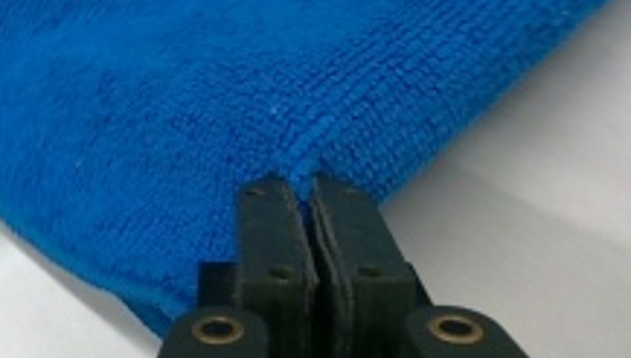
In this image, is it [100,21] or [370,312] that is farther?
[100,21]

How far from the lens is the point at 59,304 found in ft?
0.487

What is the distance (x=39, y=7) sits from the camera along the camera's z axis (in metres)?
0.183

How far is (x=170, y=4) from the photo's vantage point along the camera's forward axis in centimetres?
17.3

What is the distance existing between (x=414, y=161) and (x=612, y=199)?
4.0 cm

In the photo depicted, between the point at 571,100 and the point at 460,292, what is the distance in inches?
1.95

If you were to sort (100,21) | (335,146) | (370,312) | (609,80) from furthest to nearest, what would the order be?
1. (100,21)
2. (609,80)
3. (335,146)
4. (370,312)

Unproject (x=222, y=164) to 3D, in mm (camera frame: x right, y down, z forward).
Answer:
(-19, -3, 128)

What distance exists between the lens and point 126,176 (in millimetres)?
141

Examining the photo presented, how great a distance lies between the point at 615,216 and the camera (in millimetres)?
131

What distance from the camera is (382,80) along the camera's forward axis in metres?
0.132

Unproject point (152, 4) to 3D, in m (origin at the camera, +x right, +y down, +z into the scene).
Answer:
(-0.046, -0.049, 0.174)

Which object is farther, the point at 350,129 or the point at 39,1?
the point at 39,1

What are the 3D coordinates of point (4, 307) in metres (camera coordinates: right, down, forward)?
(-0.079, 0.032, 0.151)

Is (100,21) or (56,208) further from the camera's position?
(100,21)

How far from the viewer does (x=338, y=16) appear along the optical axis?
0.153 meters

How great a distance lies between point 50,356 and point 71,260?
0.025 meters

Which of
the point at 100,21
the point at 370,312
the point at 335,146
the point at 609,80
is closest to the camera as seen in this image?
the point at 370,312

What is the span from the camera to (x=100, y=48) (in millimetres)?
169

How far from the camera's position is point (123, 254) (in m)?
0.123

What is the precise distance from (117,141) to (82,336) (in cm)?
4.7

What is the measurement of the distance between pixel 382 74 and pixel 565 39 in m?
0.044

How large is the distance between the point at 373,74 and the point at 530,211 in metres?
0.043
